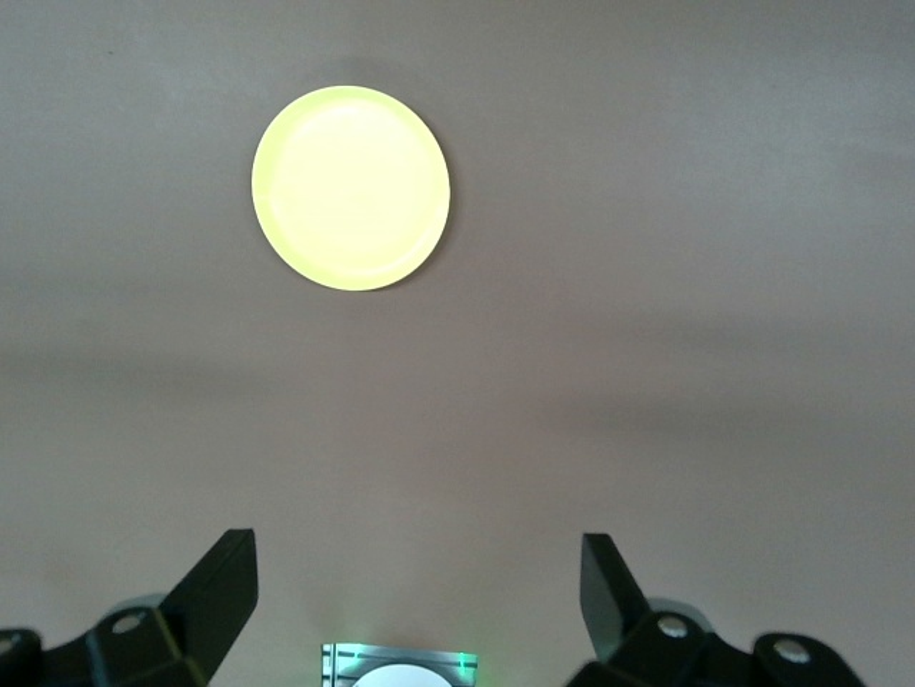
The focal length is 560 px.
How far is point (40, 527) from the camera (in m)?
0.644
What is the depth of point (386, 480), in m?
0.618
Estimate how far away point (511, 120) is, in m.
0.511
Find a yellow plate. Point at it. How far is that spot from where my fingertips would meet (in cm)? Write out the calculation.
Where the fingertips would meet: at (424, 547), depth ≈ 16.4 cm
Yellow plate: at (350, 192), depth ≈ 52.7 cm
Forward = object depth - fingertip depth = 52.7 - 16.4 = 36.3 cm
Right of the fingertips ≈ -9.4 cm
Down from the fingertips ≈ -20.6 cm
Distance = √(forward² + right² + down²) = √(36.3² + (-9.4)² + (-20.6)²) = 42.8 cm
